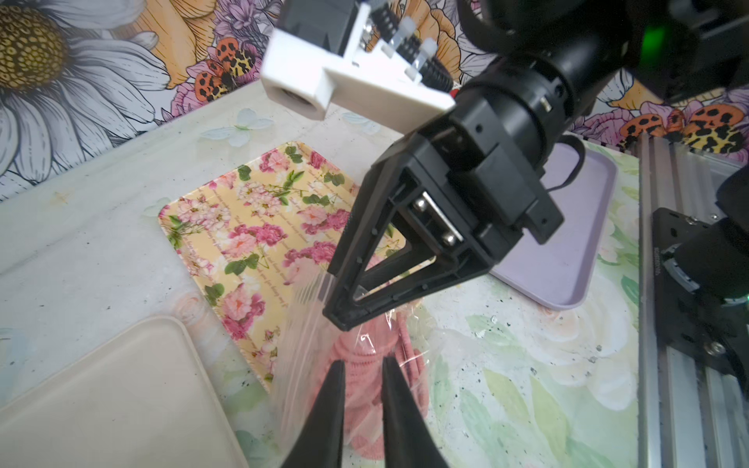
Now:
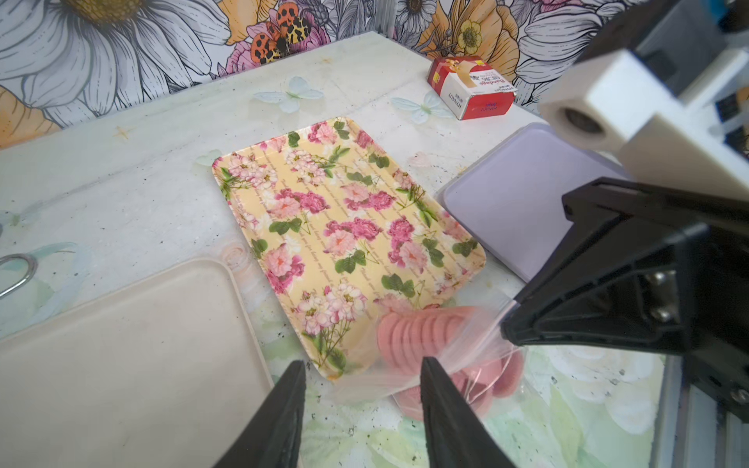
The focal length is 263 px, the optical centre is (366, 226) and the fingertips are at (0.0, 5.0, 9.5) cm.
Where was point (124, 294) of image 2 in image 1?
[67, 373]
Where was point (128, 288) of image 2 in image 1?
[72, 366]
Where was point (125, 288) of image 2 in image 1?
[69, 366]
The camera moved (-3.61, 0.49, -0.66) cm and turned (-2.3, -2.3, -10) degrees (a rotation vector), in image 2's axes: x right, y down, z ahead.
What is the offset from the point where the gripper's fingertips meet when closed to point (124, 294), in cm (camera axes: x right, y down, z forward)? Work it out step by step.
Same point in image 1: (67, 373)
Lens distortion: small
Corrected for the turn = (67, 373) rotated by (2.3, 2.3, 10) degrees = (76, 304)
Disparity in x = 76 - 124 = -48 px
Pixels from centre = 76 - 366 = -290 px
Depth = (focal length · move right - pixels from centre · move ahead) / disparity = (263 · (-3.61) - (-290) · (-0.66)) / (-48) = (-949.43 - 191.4) / (-48) = -1140.83 / (-48) = 23.8 cm
Right of the camera ≈ -22.0 cm
Down from the camera ≈ 5.8 cm
Offset = (right, down, depth) - fingertips = (-22.0, 5.8, 23.8) - (0.0, 5.0, 9.5) = (-22.0, 0.8, 14.3) cm
Is that point where the fingertips would close? no
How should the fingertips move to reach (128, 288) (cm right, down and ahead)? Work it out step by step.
Same point in image 1: (72, 366)
Lens distortion: small
Corrected for the turn = (72, 366) rotated by (2.3, 2.3, 10) degrees = (82, 298)
Disparity in x = 82 - 128 = -46 px
Pixels from centre = 82 - 366 = -284 px
Depth = (focal length · move right - pixels from centre · move ahead) / disparity = (263 · (-3.61) - (-284) · (-0.66)) / (-46) = (-949.43 - 187.44) / (-46) = -1136.87 / (-46) = 24.7 cm
Right of the camera ≈ -22.4 cm
Down from the camera ≈ 5.5 cm
Offset = (right, down, depth) - fingertips = (-22.4, 5.5, 24.7) - (0.0, 5.0, 9.5) = (-22.4, 0.5, 15.2) cm
Is that point where the fingertips would close? no
